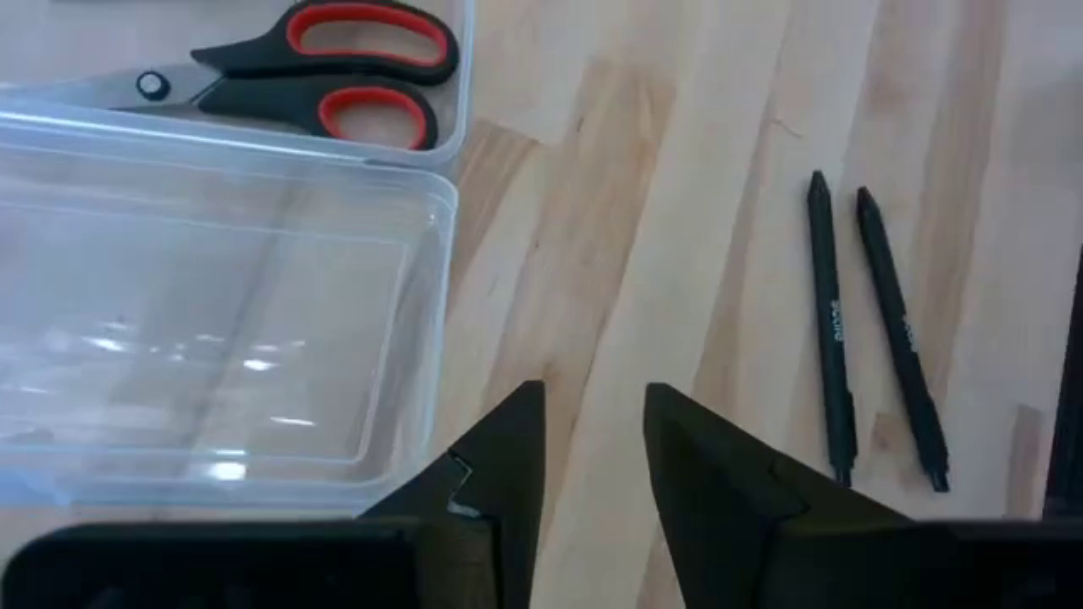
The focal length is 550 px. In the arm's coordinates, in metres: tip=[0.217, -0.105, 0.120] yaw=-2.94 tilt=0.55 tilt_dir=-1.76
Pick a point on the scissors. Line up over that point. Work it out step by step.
Scissors: at (254, 78)
Spot straight below the gripper: (504, 401)
Gap right in the image ≈ -0.103 m
Gap up in the image ≈ 0.127 m
Image right, in the arm's axes = (cos(yaw), sin(yaw)) = (cos(-2.94), sin(-2.94)) = (-0.980, -0.200)
Image up, in the arm's axes = (-sin(yaw), cos(yaw)) = (0.200, -0.980)
Move = gap right × image right + gap up × image up = -0.103 × (-0.980, -0.200) + 0.127 × (0.200, -0.980) = (0.126, -0.104) m
Goal = tip + move = (0.217, -0.105) + (0.126, -0.104) = (0.343, -0.209) m
Length of the move = √(0.126² + (-0.104)²) = 0.163 m
Already lined up (within 0.02 m)? 0.163 ≥ 0.02, so no
